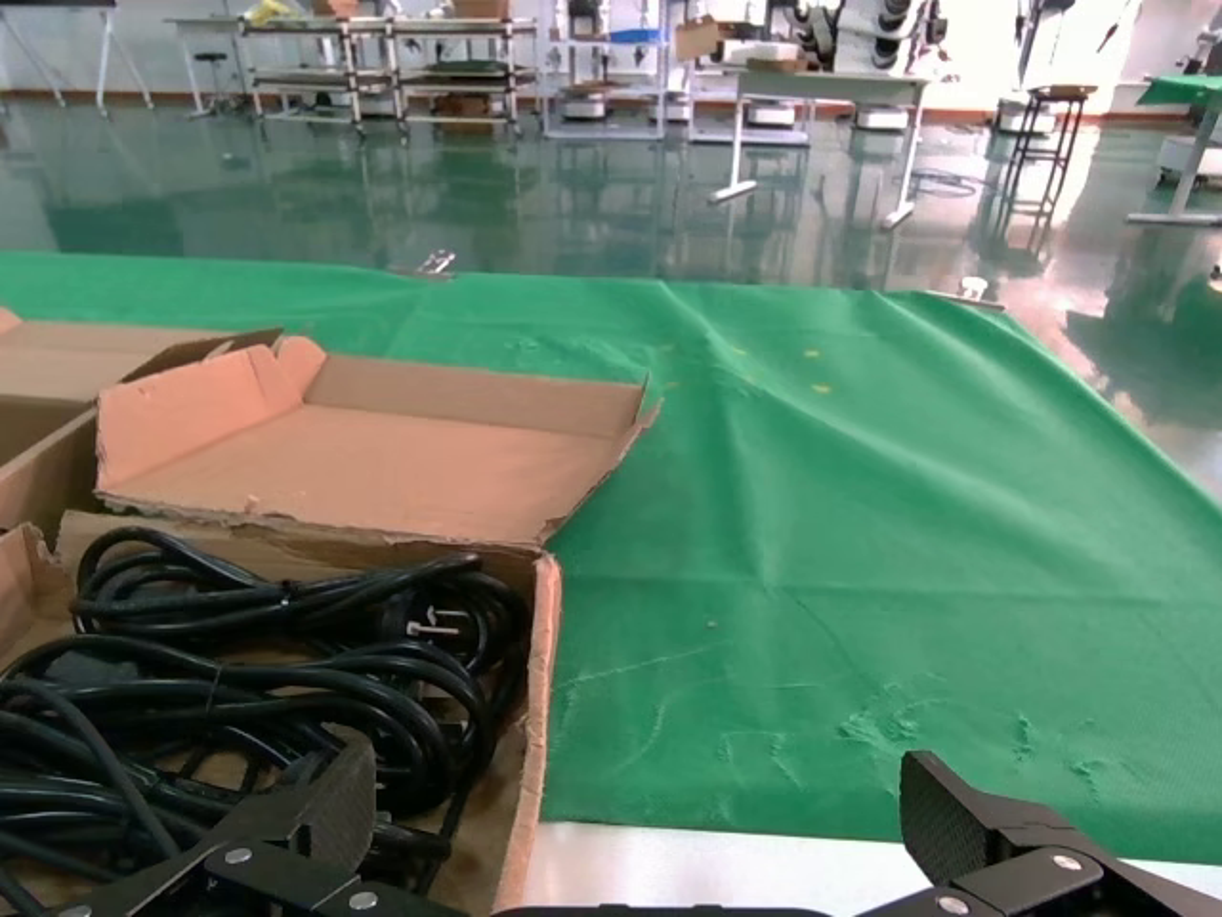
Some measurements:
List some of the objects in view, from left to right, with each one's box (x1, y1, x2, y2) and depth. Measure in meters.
green tablecloth: [0, 254, 1222, 862]; 0.391 m
open cardboard box: [0, 308, 279, 533]; 0.520 m
black power cable: [0, 527, 529, 894]; 0.267 m
open cardboard box: [0, 338, 653, 915]; 0.415 m
metal shelf rack: [239, 17, 403, 136]; 4.490 m
metal shelf rack: [391, 17, 538, 136]; 4.250 m
metal shelf rack: [538, 0, 670, 139]; 4.319 m
metal shelf rack: [685, 63, 815, 147]; 4.243 m
white folding table: [710, 71, 928, 229]; 2.613 m
black stool: [1004, 84, 1098, 214]; 3.110 m

